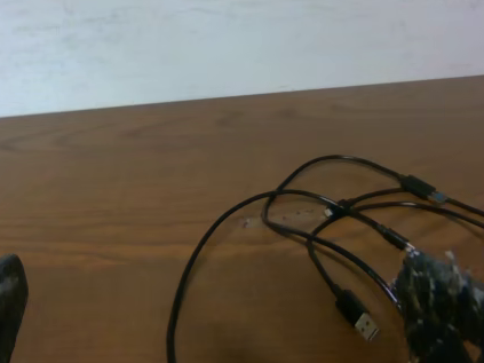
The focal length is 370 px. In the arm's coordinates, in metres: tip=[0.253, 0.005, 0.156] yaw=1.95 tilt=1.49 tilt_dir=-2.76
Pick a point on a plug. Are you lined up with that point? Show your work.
Plug: at (358, 318)
Where the gripper would land if lowered vertically: below the image
Offset right in the image ≈ 0.085 m
Offset up in the image ≈ 0.098 m
Image right, in the arm's axes = (cos(yaw), sin(yaw)) = (cos(1.95), sin(1.95)) = (-0.370, 0.929)
Image up, in the arm's axes = (-sin(yaw), cos(yaw)) = (-0.929, -0.370)
Move = offset right × image right + offset up × image up = 0.085 × (-0.370, 0.929) + 0.098 × (-0.929, -0.370) = (-0.122, 0.043) m
Goal = tip + move = (0.253, 0.005) + (-0.122, 0.043) = (0.131, 0.048) m
Length of the move = √((-0.122)² + 0.043²) = 0.129 m
Lined up (within 0.02 m)? 0.129 ≥ 0.02, so no
